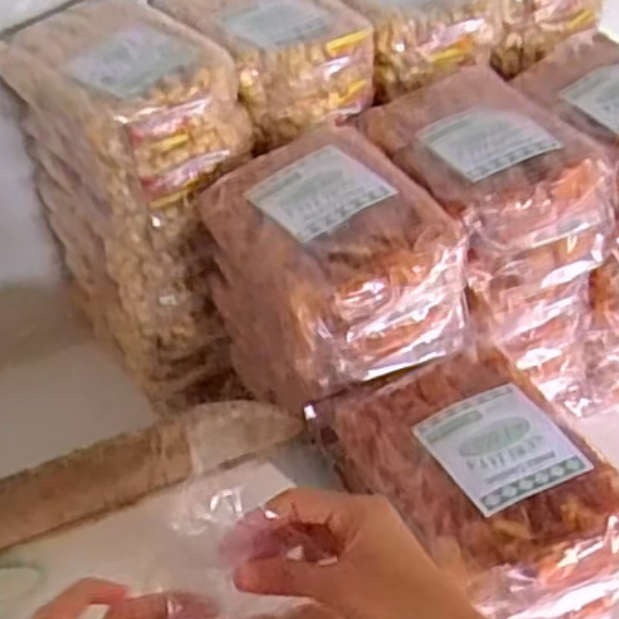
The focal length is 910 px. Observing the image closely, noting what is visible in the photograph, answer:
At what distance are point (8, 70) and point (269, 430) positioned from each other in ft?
1.470

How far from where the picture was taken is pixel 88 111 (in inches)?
31.19

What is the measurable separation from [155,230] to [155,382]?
0.695ft

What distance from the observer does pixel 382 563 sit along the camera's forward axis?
0.398 meters

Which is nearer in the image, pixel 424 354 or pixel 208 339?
pixel 424 354

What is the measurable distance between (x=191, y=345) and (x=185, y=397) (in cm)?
8.2

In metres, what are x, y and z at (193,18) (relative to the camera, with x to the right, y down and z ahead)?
(-0.119, -0.296, 0.948)

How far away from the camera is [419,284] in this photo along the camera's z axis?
70.7cm

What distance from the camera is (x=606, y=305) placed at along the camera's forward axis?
0.953 m

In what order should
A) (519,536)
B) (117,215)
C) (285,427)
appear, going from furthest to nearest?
(117,215) → (285,427) → (519,536)

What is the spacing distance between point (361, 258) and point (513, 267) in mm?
171

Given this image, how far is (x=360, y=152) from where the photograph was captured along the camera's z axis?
2.640ft

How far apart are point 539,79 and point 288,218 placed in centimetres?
38.0

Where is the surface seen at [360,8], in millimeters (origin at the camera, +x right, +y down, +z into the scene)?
(52, -308, 954)

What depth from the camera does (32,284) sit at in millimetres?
1085

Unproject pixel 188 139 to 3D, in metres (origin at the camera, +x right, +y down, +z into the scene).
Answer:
(-0.107, -0.150, 0.814)

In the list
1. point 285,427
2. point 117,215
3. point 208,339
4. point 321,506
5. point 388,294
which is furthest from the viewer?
point 208,339

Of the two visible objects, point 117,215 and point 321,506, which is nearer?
point 321,506

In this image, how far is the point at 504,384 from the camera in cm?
72.1

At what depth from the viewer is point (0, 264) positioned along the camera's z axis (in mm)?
1067

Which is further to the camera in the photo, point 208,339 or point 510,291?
point 208,339

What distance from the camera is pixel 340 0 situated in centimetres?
97.1

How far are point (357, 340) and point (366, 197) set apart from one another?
12.3 centimetres
